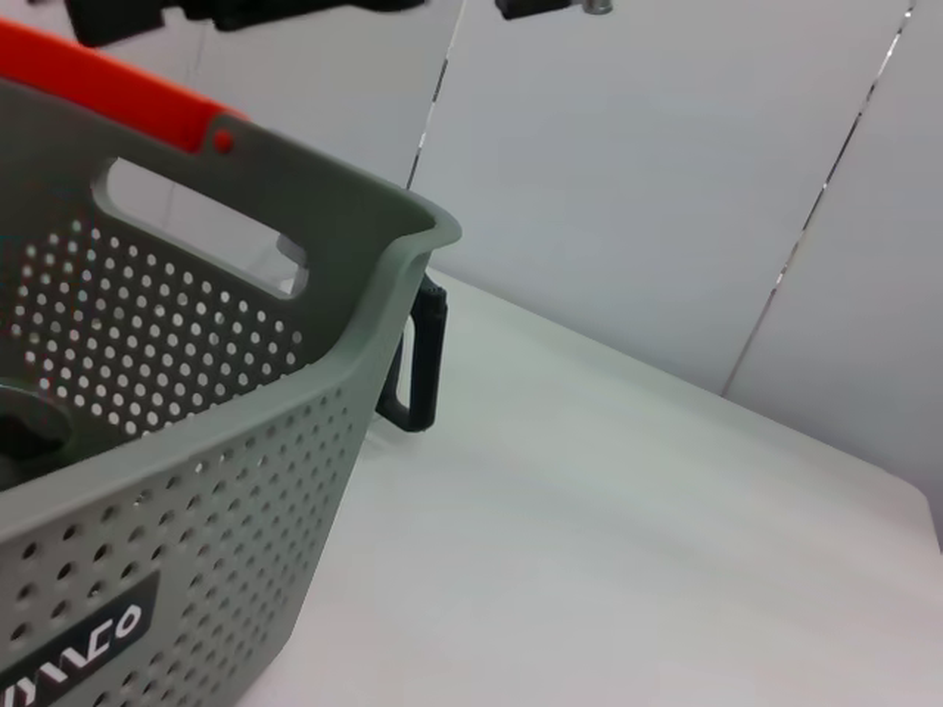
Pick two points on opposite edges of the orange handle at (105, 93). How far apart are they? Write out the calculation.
Real span ≈ 2.3 cm
Opposite edges: (98, 113), (118, 62)
Apparent span = √((118 - 98)² + (113 - 62)²) = 55 px
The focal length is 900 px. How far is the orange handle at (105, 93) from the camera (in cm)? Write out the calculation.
Distance from the camera = focal length · real span / apparent span = 900 · 2.3 / 55 = 37.6 cm
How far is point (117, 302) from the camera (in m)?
0.408
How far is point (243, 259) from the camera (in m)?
0.727
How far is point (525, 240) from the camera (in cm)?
94.2
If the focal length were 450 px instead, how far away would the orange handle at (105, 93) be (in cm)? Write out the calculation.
Distance from the camera = focal length · real span / apparent span = 450 · 2.3 / 55 = 18.8 cm
